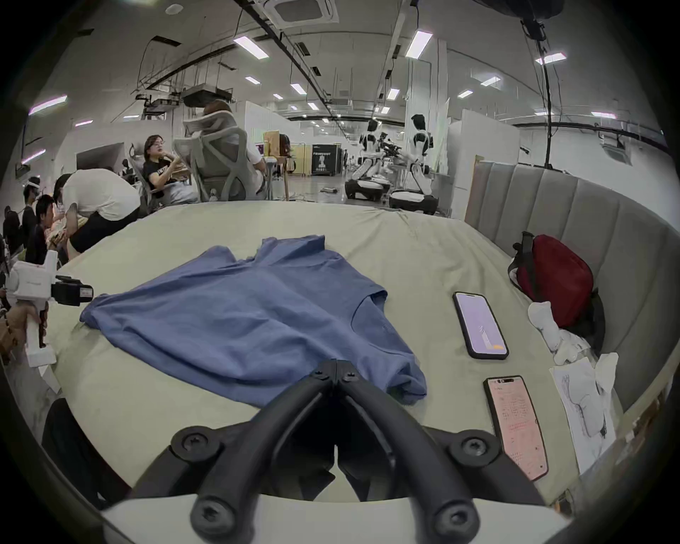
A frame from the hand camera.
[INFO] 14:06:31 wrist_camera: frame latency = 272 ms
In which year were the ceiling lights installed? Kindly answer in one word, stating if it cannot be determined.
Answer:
Indeterminable
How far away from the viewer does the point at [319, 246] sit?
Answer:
0.461 m
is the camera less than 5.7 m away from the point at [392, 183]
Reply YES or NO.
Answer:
YES
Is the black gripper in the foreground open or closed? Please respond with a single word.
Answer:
Closed
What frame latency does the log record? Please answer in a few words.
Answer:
272 ms
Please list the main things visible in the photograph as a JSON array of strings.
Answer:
["blue shirt", "two smartphones", "red bag", "pale green cover", "grey padded backrest", "black gripper", "office chair", "people", "white socks"]
